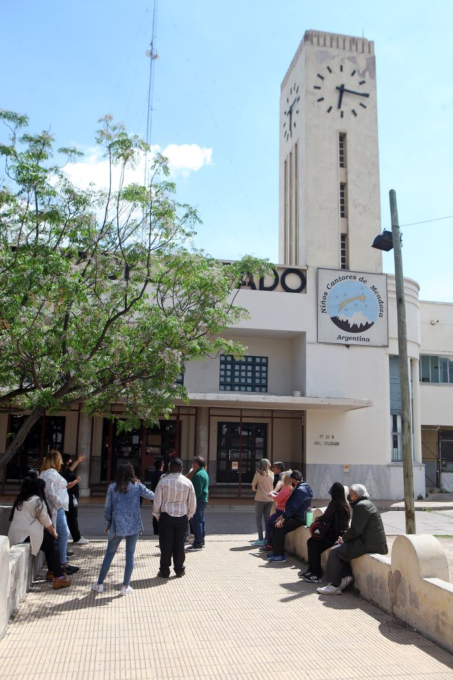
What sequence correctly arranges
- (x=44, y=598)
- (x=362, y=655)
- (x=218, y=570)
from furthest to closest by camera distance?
(x=218, y=570) → (x=44, y=598) → (x=362, y=655)

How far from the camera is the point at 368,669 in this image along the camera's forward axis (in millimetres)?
4672

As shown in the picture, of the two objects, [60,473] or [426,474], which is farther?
[426,474]

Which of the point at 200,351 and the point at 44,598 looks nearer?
the point at 44,598

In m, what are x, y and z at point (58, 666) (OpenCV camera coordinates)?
(-1.38, 2.68, 4.54)

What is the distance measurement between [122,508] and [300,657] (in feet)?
9.40

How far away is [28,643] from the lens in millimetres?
5020

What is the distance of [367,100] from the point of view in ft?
72.5

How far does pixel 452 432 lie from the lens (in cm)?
2416

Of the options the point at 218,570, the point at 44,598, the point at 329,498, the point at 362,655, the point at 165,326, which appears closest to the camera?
the point at 362,655

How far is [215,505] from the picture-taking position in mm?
16562

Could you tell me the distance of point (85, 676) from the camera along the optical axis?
438cm

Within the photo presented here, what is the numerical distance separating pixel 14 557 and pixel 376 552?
4.26 meters

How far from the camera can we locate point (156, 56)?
18.9 m

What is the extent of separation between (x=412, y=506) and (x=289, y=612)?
4.38 m

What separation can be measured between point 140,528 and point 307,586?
235 cm

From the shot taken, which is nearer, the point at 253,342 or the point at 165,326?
the point at 165,326

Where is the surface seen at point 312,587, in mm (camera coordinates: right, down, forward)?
(1134, 3250, 7242)

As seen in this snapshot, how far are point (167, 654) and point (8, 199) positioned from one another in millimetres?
7919

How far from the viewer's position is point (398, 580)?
6.06 metres

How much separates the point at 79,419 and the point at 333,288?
9718 mm

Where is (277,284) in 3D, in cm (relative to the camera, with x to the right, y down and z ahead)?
(178, -191, 1908)

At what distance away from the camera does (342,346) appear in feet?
63.6
